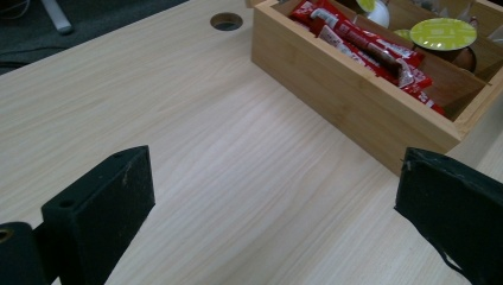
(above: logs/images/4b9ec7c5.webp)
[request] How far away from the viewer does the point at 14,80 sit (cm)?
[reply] 30.9 centimetres
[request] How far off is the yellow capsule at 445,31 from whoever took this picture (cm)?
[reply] 25.0 centimetres
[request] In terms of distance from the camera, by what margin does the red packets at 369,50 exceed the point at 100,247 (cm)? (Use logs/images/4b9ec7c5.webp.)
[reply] 18.0 centimetres
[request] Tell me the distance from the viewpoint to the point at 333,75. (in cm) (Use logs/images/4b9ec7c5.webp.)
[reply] 25.0 centimetres
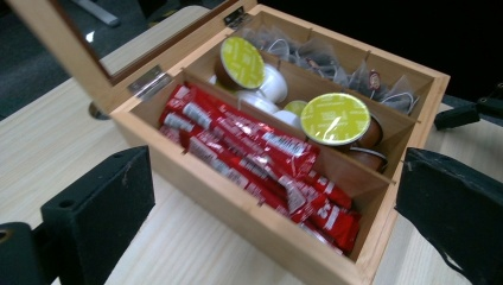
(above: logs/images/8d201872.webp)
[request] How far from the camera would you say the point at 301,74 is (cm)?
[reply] 26.2 centimetres
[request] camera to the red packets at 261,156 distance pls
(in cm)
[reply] 19.3 centimetres
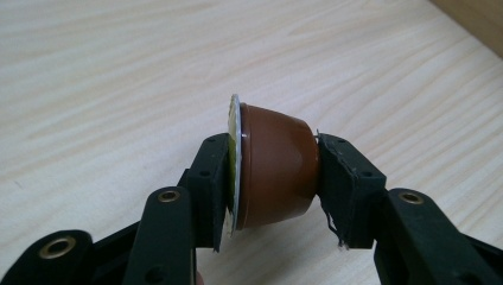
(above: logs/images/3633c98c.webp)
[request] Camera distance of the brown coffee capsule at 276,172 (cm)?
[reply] 8.6 centimetres
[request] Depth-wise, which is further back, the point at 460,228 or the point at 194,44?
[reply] The point at 194,44
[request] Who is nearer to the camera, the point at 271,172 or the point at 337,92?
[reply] The point at 271,172
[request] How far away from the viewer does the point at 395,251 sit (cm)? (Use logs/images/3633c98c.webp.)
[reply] 6.6 centimetres
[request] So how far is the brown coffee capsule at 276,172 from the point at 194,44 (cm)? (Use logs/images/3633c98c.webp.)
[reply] 13.6 centimetres
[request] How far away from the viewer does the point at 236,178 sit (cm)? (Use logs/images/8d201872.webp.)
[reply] 19.2 centimetres
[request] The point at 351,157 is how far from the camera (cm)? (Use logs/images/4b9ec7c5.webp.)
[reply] 26.6 centimetres
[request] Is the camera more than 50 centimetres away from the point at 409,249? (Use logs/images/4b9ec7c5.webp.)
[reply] No
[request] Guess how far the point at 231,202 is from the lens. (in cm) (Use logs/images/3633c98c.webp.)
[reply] 8.7 centimetres
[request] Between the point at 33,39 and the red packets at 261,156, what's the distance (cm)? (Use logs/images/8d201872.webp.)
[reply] 199.5 centimetres
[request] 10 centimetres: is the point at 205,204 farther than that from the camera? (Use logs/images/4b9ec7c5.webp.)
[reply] Yes
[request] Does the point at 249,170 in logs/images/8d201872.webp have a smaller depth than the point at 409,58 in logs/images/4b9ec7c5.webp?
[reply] Yes
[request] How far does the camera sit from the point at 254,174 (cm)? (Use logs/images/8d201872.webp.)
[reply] 19.7 centimetres
